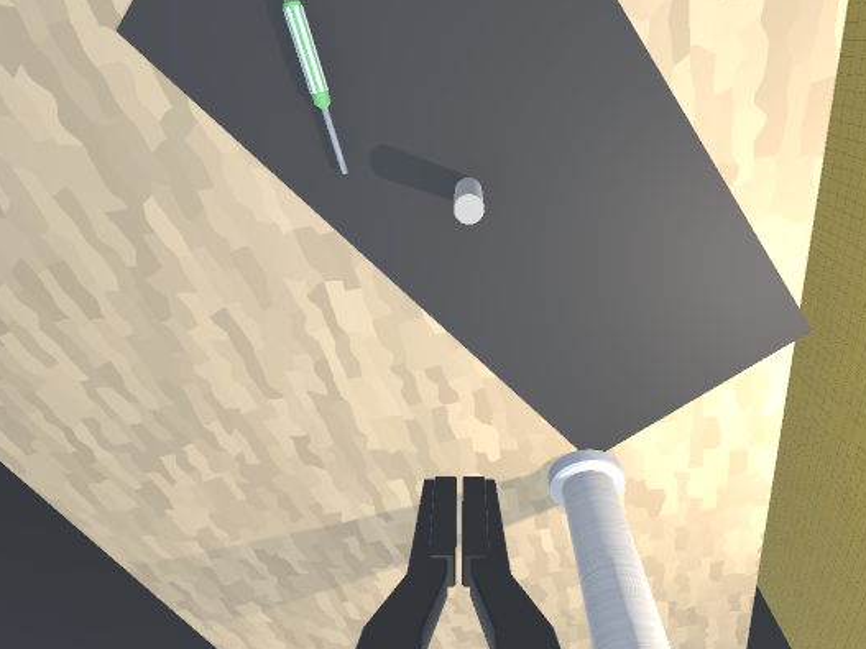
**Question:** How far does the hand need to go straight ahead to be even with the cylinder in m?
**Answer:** 0.26 meters.

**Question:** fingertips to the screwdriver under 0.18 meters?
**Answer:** No.

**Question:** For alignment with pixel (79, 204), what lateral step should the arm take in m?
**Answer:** Left by 0.32 meters.

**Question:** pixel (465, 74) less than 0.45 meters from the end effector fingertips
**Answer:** Yes.

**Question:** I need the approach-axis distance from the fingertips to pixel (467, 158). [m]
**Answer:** 0.31 meters.

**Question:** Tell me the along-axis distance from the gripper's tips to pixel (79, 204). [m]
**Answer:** 0.31 meters.

